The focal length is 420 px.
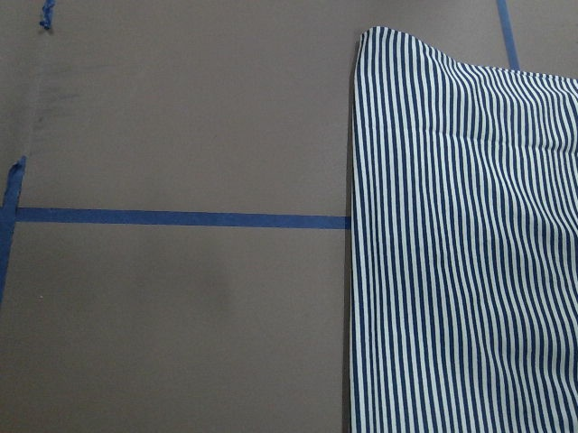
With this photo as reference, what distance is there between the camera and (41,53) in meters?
0.318

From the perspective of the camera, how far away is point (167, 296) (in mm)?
281

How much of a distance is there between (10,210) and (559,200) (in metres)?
0.412

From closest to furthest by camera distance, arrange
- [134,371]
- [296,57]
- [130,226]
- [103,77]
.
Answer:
[134,371], [130,226], [103,77], [296,57]

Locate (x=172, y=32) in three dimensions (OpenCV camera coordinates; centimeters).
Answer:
(-9.4, -15.0, 33.9)

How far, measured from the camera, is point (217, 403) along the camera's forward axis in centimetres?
26.7

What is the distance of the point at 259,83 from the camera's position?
1.105 feet

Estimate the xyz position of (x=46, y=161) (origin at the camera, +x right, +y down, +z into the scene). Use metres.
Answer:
(-0.171, -0.040, 0.295)

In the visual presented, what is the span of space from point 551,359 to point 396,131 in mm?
204

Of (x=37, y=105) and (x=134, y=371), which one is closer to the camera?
(x=134, y=371)

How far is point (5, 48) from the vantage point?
1.035ft

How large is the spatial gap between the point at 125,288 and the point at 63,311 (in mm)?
40

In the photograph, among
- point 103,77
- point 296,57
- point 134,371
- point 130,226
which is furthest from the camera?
point 296,57

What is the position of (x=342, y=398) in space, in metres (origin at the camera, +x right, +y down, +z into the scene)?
(0.035, 0.119, 0.278)

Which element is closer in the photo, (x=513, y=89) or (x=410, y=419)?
(x=410, y=419)

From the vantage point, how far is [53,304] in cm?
27.0

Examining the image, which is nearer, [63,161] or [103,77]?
[63,161]

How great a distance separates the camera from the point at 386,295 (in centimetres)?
30.1

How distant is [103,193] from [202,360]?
134 millimetres

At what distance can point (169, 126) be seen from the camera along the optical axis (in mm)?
315

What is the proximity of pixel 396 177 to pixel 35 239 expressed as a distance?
261 mm

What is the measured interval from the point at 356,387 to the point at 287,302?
72mm

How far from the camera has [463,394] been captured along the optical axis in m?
0.288
